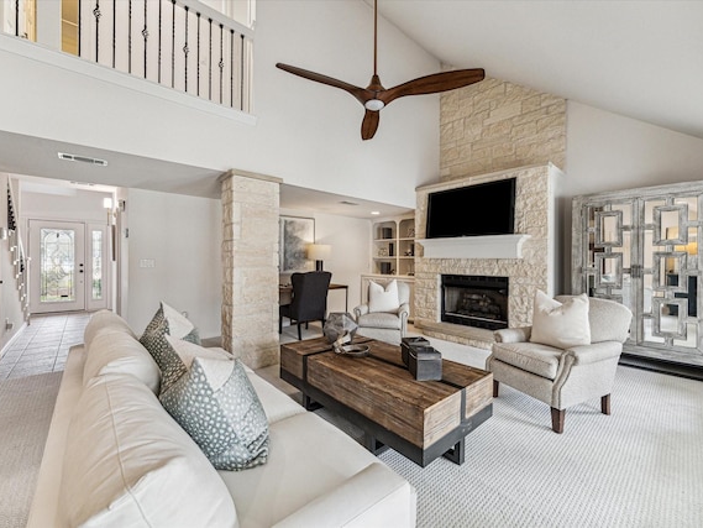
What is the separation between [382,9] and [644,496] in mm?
5794

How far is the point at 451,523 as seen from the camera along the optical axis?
149cm

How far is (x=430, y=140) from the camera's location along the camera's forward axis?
562 cm

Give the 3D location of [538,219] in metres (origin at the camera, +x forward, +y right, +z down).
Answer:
(4.13, 2.35, -0.57)

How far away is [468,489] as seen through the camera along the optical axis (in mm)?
1704

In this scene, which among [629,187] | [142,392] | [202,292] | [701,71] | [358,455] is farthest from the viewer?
[202,292]

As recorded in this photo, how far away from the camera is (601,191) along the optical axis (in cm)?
417

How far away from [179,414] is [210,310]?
13.3 feet

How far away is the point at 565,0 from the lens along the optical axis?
242 cm

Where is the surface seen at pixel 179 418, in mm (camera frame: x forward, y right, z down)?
(1092, -590, 529)

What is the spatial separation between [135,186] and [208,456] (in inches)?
158

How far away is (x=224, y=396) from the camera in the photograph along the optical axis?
113 cm

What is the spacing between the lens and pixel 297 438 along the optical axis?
4.52 feet

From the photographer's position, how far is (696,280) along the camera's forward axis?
3.28m

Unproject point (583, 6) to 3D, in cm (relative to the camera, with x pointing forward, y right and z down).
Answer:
(236, 167, -186)

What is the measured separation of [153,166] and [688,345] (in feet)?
18.5

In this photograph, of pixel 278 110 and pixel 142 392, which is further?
pixel 278 110

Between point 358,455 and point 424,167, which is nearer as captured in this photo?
point 358,455

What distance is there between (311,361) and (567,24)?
3343mm

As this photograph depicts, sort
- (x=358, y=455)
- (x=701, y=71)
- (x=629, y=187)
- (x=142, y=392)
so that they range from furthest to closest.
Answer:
1. (x=629, y=187)
2. (x=701, y=71)
3. (x=358, y=455)
4. (x=142, y=392)

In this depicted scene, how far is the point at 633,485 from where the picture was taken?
1.76m

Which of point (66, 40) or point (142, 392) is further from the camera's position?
point (66, 40)

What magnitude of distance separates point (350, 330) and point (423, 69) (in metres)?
4.94
